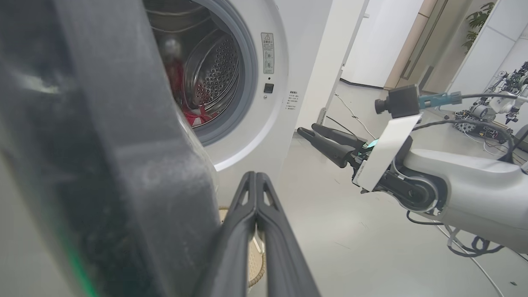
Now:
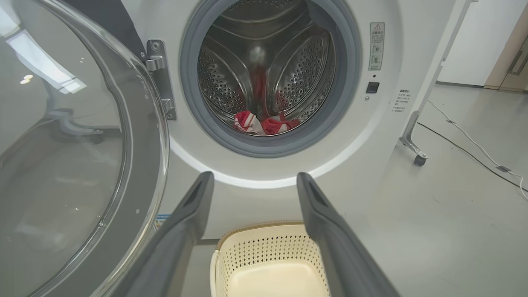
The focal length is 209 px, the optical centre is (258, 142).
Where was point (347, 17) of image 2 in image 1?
[240, 26]
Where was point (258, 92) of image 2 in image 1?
[177, 84]
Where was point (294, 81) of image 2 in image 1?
[213, 76]
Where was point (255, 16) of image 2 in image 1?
[169, 9]
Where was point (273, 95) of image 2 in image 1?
[192, 88]
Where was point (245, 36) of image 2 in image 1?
[157, 27]
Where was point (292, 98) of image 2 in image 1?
[213, 92]
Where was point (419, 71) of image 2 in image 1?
[303, 76]
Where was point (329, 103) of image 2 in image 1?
[234, 100]
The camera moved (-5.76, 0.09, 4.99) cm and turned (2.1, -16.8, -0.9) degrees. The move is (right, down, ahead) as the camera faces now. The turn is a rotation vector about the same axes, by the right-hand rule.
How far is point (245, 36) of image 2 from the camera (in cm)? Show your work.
Same point in image 1: (157, 27)
Lens distortion: small
Corrected for the turn = (157, 27) rotated by (-2.1, 16.8, 0.9) degrees = (228, 45)
Parallax in x = 228 - 245 = -17 px
Pixels from centre = 228 - 258 = -30 px
Depth = (focal length × move right - pixels from centre × move ahead) / parallax = (209 × (-5.76) - (-30) × 4.99) / (-17) = (-1203.84 - (-149.7)) / (-17) = -1054.14 / (-17) = 62.0 cm
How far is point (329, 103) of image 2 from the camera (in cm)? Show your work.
Same point in image 1: (234, 100)
Lens distortion: small
Corrected for the turn = (234, 100) rotated by (-2.1, 16.8, 0.9) degrees = (296, 108)
Parallax in x = 296 - 329 = -33 px
Pixels from centre = 296 - 258 = 38 px
Depth = (focal length × move right - pixels from centre × move ahead) / parallax = (209 × (-5.76) - 38 × 4.99) / (-33) = (-1203.84 - 189.62) / (-33) = -1393.46 / (-33) = 42.2 cm
